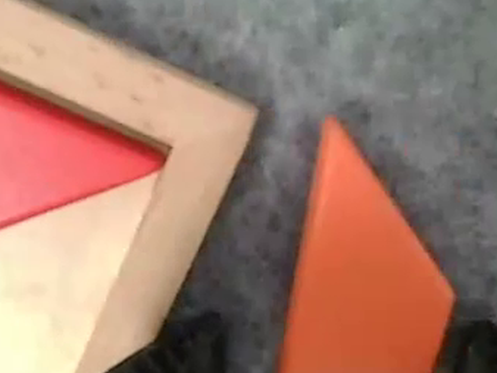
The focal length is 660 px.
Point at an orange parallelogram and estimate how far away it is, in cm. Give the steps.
Pixel: (362, 317)
Edges: (290, 307), (445, 338)
Apparent size = √((445 − 290)² + (338 − 307)²) = 158 px
Actual size ≈ 2.7 cm
Depth = focal length × actual size ÷ apparent size = 660 × 2.7 ÷ 158 = 11.3 cm
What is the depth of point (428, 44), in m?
0.103
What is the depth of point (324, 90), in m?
0.105
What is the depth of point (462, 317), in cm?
11.7
